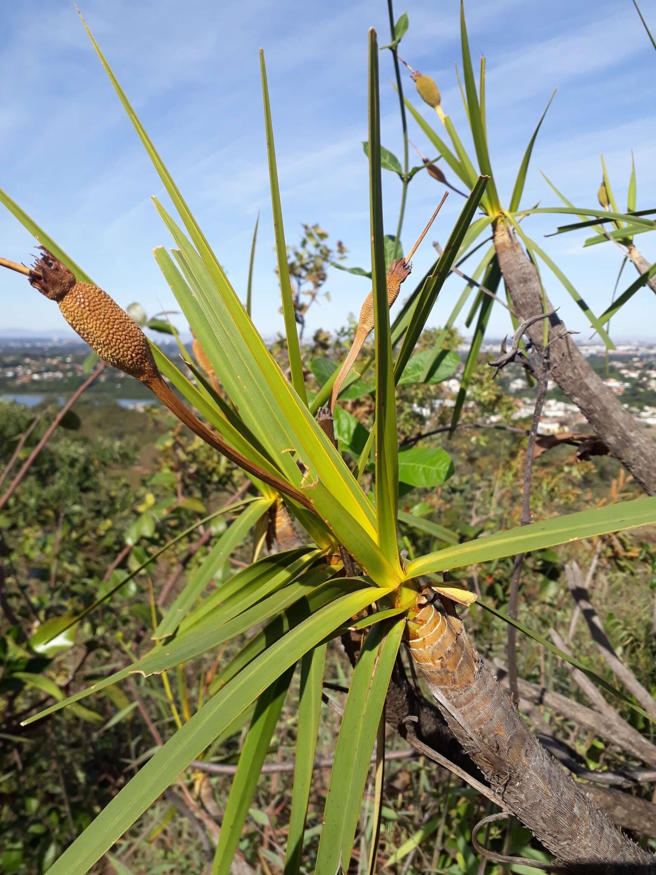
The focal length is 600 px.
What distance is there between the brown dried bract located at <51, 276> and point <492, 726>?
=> About 8.4 inches.
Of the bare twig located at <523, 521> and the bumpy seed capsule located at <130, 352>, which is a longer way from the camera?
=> The bare twig.
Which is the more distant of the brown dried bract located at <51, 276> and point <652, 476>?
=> Point <652, 476>.
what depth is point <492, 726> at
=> About 8.4 inches.
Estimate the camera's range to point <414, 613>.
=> About 8.7 inches.
